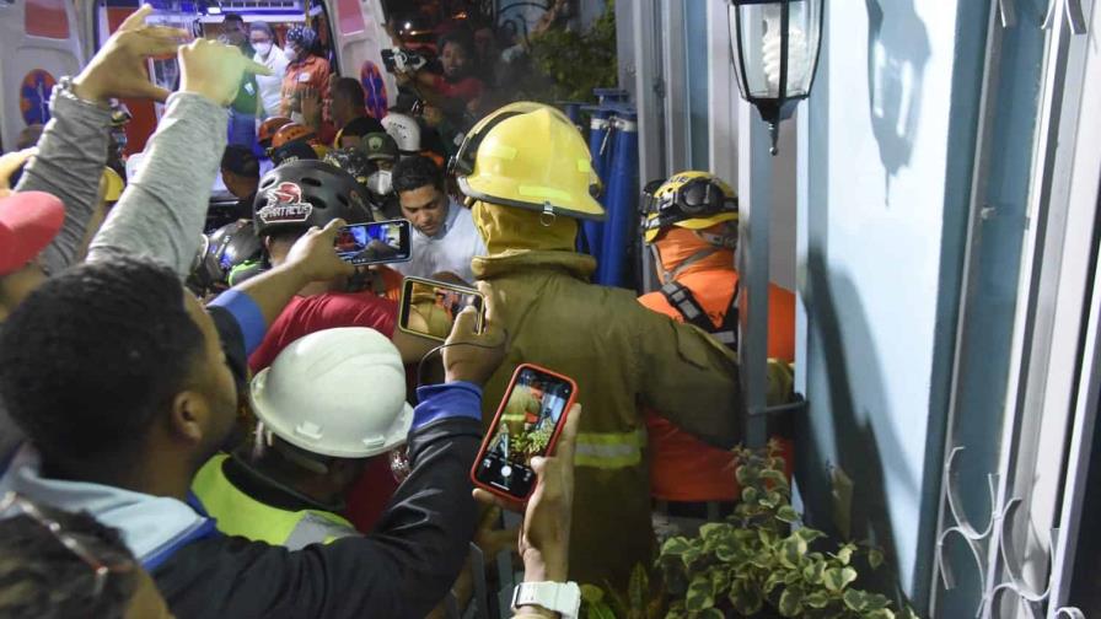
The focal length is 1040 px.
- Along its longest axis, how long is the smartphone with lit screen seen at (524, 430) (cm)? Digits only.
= 13.7
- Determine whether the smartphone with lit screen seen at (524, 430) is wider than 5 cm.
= Yes.
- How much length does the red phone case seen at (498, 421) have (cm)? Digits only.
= 14.1
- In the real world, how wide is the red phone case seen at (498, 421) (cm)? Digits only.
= 6.8
